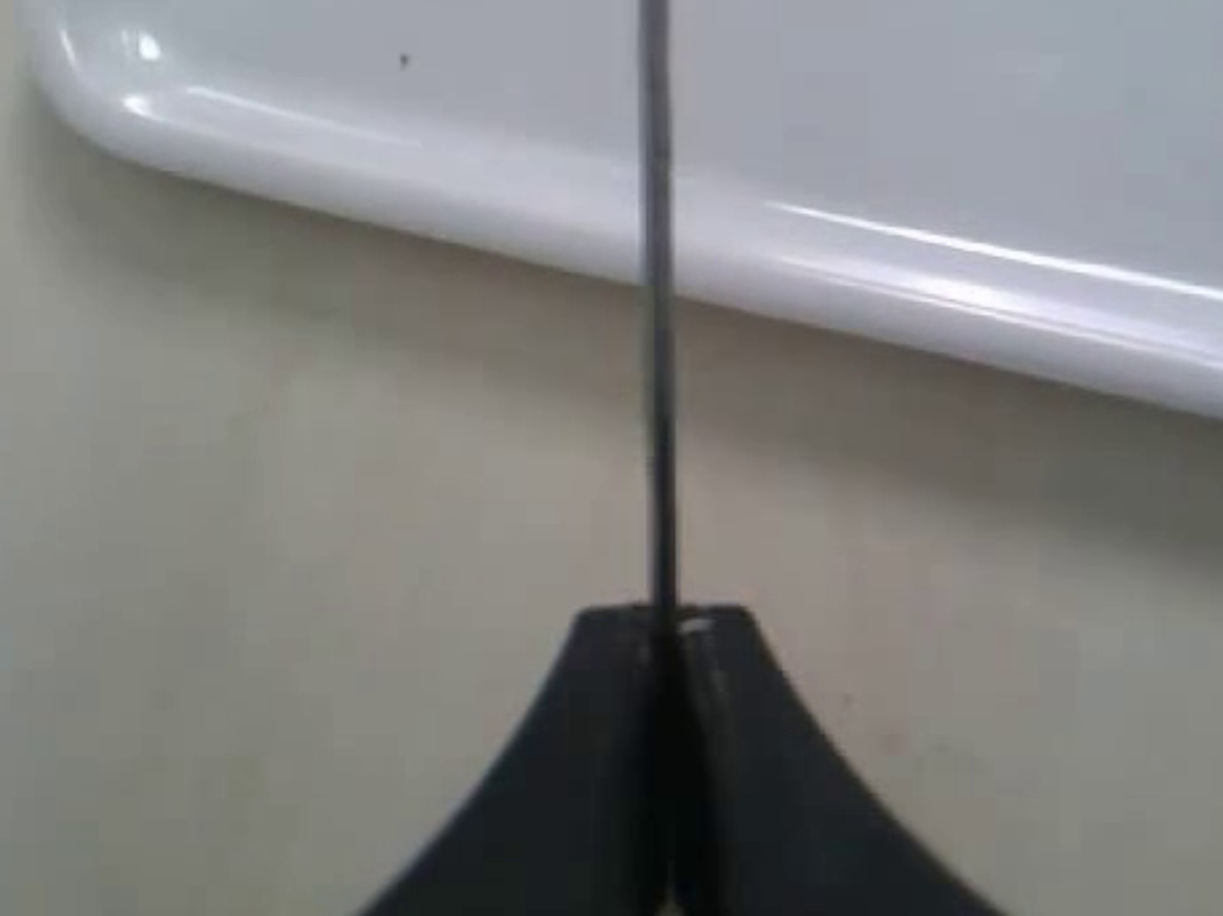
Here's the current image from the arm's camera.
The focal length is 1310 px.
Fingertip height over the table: 5.8 cm
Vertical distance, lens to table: 18.0 cm
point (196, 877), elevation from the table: 0.0 cm
